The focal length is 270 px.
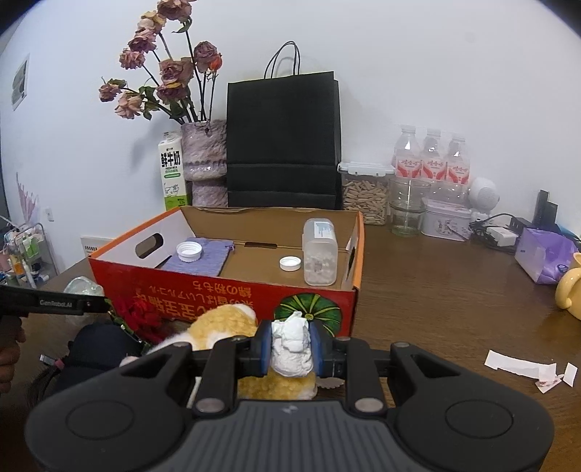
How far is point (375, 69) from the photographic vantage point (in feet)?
1.63

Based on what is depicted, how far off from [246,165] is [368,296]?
16.38 inches

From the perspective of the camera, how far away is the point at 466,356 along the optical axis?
219 mm

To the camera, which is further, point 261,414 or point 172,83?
point 172,83

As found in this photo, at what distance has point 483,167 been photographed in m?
0.51

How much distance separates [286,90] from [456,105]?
0.40 metres

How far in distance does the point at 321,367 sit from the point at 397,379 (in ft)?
0.09

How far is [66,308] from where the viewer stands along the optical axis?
176 mm

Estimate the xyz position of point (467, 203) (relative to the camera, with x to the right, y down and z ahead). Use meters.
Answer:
(0.413, -0.138, 0.525)

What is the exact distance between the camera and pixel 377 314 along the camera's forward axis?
0.962 ft

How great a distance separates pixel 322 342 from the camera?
10.3cm

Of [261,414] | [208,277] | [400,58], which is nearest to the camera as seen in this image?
[261,414]

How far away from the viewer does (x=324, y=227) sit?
0.35m

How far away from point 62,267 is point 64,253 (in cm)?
16.5

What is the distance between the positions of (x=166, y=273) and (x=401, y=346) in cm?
22.7

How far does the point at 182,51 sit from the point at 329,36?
17.46 inches

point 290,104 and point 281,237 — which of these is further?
point 290,104

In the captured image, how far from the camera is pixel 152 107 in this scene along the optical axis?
529 millimetres

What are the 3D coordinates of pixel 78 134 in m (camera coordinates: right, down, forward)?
(-0.955, -0.573, 0.826)

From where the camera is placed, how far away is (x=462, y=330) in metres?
0.25

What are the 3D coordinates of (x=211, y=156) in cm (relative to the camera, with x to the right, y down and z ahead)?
(-19.1, -25.3, 59.5)

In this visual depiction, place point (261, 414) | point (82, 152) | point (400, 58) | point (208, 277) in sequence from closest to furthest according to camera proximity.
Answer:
point (261, 414) → point (208, 277) → point (400, 58) → point (82, 152)

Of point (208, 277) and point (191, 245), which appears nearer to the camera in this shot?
point (208, 277)
